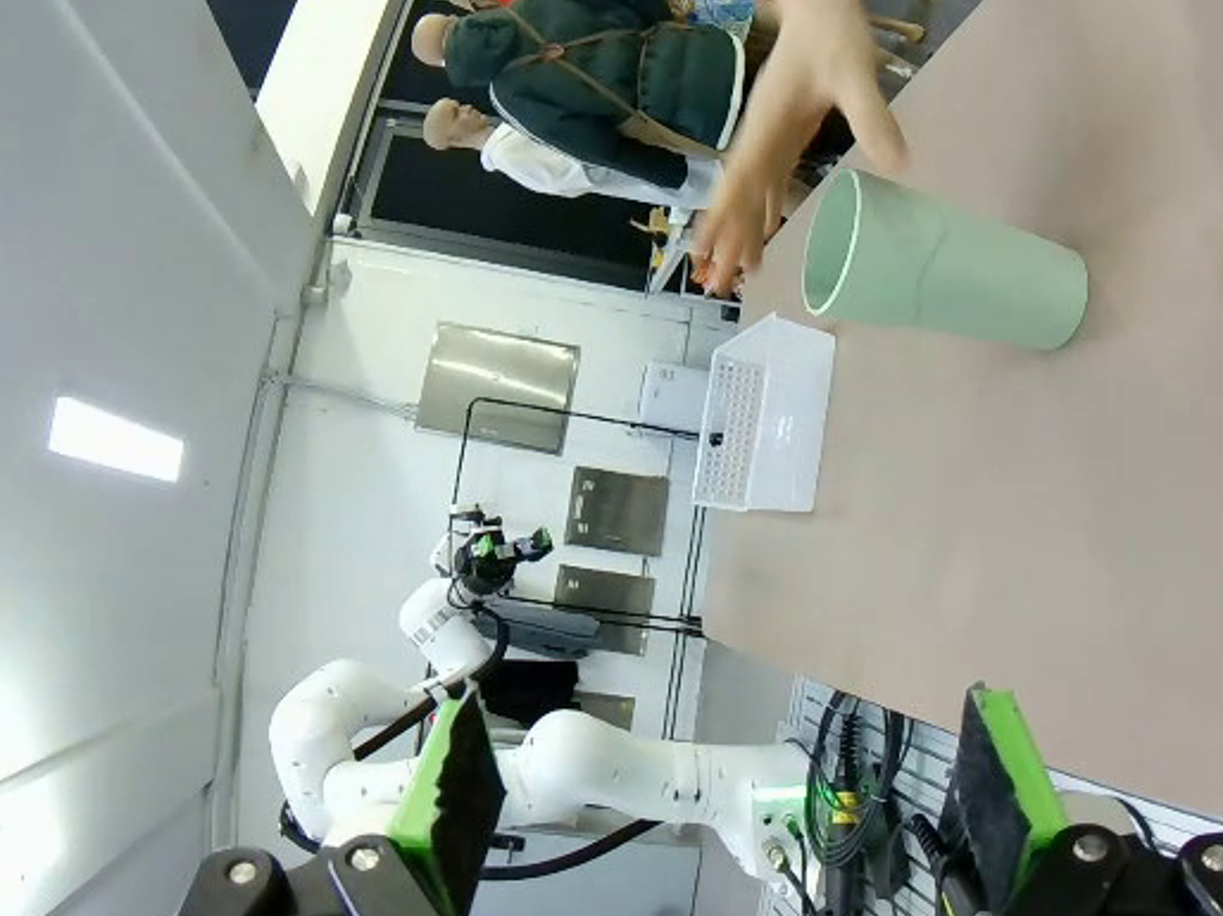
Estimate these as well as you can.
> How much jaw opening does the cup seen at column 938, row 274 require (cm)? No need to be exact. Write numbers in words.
seven centimetres
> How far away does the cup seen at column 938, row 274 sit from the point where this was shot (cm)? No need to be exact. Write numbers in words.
forty-five centimetres
